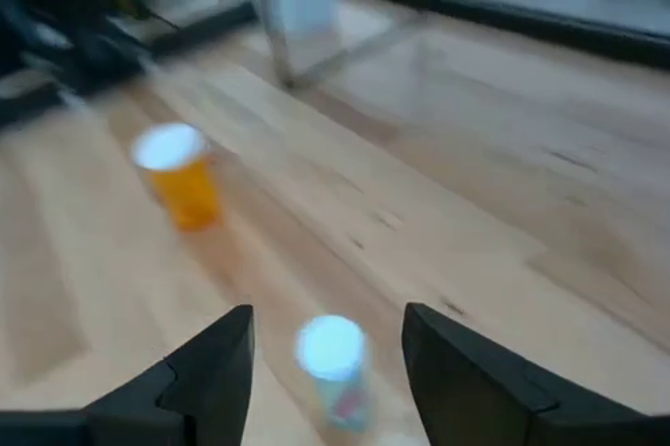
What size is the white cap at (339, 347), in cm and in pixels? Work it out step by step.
Real size: about 2.7 cm
Endpoints: (296, 347), (365, 347)
Size in the image = 365 - 296 = 69 px
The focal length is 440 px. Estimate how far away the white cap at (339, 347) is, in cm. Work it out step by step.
Distance = focal length * real size / size in the image = 440 * 2.7 / 69 = 17.2 cm
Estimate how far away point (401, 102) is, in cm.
40.7
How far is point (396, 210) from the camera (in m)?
0.31
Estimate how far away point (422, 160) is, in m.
0.34
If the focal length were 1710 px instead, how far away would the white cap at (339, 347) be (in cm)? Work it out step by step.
Distance = focal length * real size / size in the image = 1710 * 2.7 / 69 = 66.9 cm
